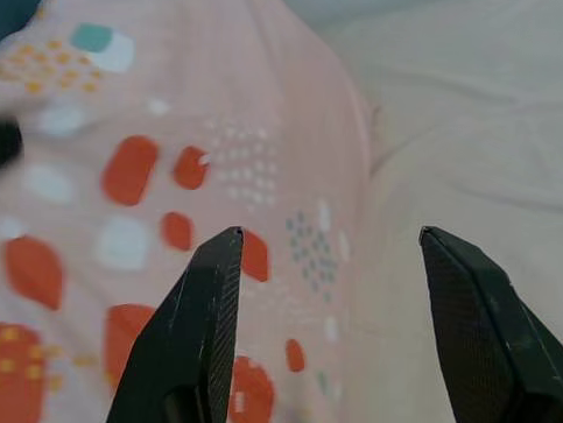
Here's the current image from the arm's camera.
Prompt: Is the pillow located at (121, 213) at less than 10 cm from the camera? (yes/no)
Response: no

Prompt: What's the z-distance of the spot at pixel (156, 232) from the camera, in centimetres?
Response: 24.1

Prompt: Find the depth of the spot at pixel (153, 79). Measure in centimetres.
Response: 26.1

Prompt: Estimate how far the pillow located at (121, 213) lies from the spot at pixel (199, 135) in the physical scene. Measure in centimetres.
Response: 7.1

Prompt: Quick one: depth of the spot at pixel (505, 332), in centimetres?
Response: 7.5

